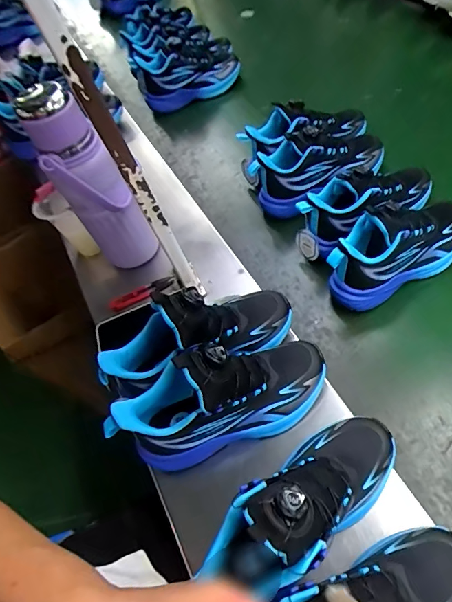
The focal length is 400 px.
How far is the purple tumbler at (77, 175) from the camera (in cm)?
55.8
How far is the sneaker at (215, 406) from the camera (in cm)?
43.9
